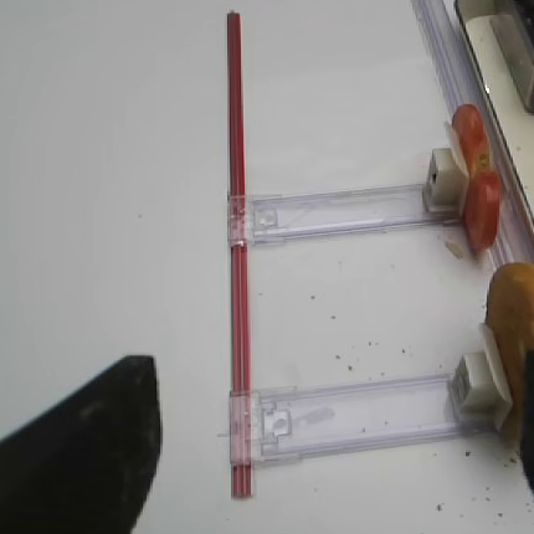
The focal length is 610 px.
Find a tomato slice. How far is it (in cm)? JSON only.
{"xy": [482, 203], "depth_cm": 35.0}
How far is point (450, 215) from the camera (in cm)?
40.1
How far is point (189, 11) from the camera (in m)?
0.533
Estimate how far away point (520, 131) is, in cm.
44.4
